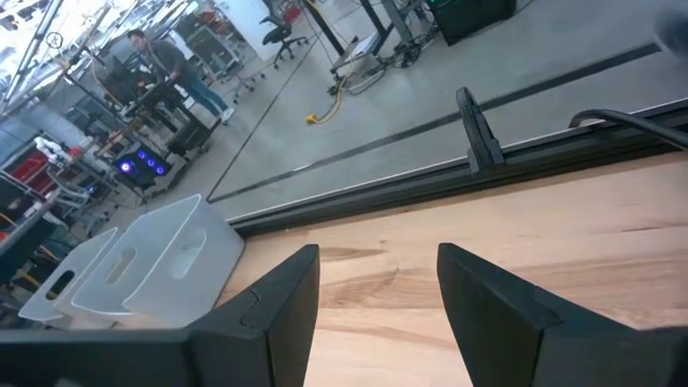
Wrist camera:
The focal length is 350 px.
(1) Depth of the surface at (563,86) from the viewer, in metres? Return JSON.
Solution: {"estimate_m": 1.52}
(2) What's the distance to the surface at (295,69) from the camera position, in metres? Return JSON.
Solution: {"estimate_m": 4.16}
(3) The surface at (96,98) vs the surface at (486,131): is the first one farther from the camera? Return JSON.
Solution: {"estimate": true}
(4) Compute the depth of the surface at (287,346) in camera coordinates. Measure in metres. Return JSON.
Solution: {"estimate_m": 0.07}
(5) How far is the surface at (70,27) from me, looking through this camera, in metres? Return JSON.
Solution: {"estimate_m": 3.62}
